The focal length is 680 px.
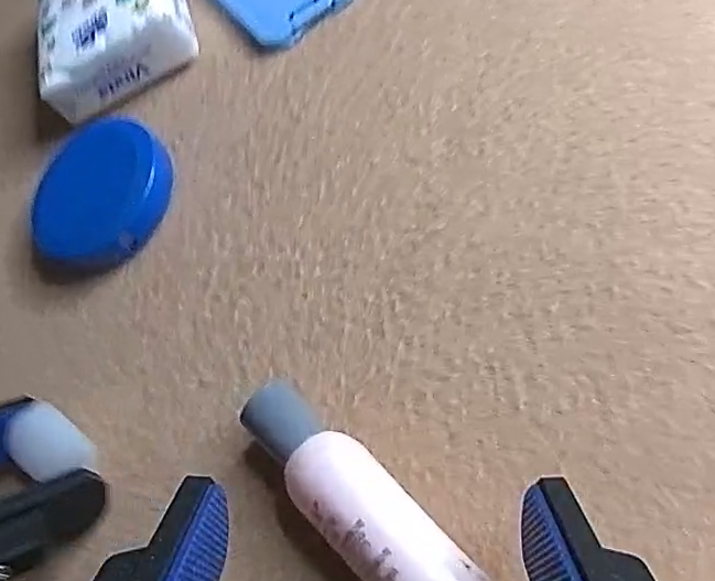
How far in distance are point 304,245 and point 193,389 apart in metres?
0.049

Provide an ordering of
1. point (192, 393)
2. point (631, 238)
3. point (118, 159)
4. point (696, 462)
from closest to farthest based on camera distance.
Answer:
point (696, 462) → point (631, 238) → point (192, 393) → point (118, 159)

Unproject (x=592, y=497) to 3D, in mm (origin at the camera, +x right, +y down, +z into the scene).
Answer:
(51, 45, 137)

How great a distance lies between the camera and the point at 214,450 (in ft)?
0.549

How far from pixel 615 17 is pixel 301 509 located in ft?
0.523

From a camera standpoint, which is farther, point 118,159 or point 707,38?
point 118,159

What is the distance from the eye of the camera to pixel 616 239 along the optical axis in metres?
0.155

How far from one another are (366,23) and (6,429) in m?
0.163

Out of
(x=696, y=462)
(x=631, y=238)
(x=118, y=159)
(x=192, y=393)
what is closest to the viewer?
(x=696, y=462)

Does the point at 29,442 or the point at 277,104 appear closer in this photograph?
the point at 29,442

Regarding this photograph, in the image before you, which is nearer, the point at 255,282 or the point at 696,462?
the point at 696,462

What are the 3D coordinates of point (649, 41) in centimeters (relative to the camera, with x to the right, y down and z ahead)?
(8.2, -7.2, 17.1)

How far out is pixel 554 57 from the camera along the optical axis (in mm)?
178

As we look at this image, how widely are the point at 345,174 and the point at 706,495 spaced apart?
12.3 cm

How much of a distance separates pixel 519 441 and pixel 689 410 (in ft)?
0.129

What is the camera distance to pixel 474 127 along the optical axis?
17.8 centimetres

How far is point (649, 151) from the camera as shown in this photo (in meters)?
0.161

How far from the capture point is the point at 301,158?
191 mm

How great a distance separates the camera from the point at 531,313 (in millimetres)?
156

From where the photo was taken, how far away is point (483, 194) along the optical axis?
0.559 ft

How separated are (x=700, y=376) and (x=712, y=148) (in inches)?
2.38

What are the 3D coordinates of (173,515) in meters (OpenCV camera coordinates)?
(-0.030, 0.037, 0.104)

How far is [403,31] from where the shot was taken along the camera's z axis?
198 mm
